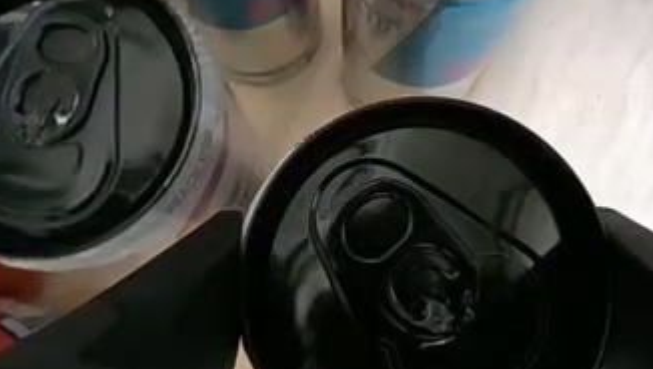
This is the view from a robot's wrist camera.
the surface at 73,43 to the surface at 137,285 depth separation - 3.8 cm
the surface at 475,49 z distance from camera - 17.5 cm
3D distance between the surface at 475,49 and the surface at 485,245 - 9.2 cm
